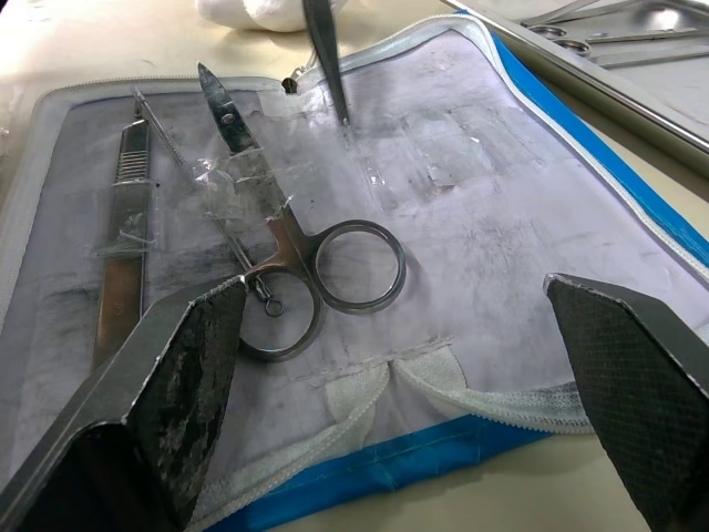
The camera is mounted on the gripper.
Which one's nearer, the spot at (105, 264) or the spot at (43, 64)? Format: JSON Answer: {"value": "spot at (105, 264)"}
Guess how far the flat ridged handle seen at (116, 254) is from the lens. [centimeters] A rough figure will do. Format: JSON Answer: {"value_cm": 11}
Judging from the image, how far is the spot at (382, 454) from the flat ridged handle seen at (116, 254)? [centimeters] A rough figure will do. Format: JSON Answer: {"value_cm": 8}
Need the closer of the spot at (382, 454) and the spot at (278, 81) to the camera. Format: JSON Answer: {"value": "spot at (382, 454)"}
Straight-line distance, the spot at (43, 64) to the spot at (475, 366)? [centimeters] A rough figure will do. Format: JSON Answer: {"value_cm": 23}
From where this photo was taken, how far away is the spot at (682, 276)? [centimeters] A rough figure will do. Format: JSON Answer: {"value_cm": 10}
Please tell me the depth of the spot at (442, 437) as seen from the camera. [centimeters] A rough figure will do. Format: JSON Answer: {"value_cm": 8}
